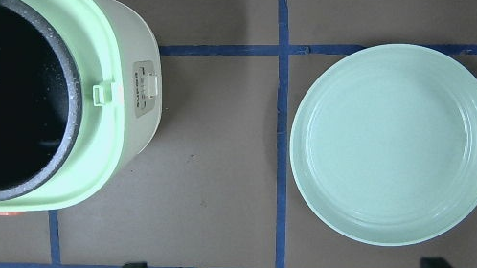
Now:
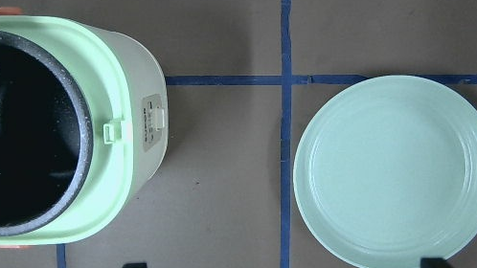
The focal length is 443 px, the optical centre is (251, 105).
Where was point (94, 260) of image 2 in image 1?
[87, 234]
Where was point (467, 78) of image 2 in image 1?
[469, 49]
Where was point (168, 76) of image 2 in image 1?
[162, 45]
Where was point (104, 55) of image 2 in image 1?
[94, 13]
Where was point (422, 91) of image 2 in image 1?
[423, 60]
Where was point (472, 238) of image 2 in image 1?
[471, 211]
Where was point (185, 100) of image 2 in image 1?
[179, 70]
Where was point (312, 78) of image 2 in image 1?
[310, 47]
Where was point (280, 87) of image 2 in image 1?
[277, 57]
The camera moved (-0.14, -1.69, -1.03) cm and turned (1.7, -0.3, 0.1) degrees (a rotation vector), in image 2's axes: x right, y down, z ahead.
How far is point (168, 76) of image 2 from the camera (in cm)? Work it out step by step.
Same point in image 1: (162, 45)
Lens distortion: small
Corrected for the turn = (162, 45) rotated by (-1.7, 0.3, -0.1) degrees = (165, 59)
Shift in y = 59 - 76 = -17 px
Pixels from centre = 59 - 105 = -46 px
Depth = (focal length * move down - pixels from centre * move ahead) / shift = (443 * (-1.69) - (-46) * (-1.03)) / (-17) = (-748.67 - 47.38) / (-17) = -796.05 / (-17) = 46.8 cm
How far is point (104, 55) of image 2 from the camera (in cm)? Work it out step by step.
Same point in image 1: (94, 13)
Lens distortion: small
Corrected for the turn = (94, 13) rotated by (-1.7, 0.3, -0.1) degrees = (97, 27)
Shift in y = 27 - 55 = -28 px
Pixels from centre = 27 - 105 = -78 px
Depth = (focal length * move down - pixels from centre * move ahead) / shift = (443 * (-1.69) - (-78) * (-1.03)) / (-28) = (-748.67 - 80.34) / (-28) = -829.01 / (-28) = 29.6 cm
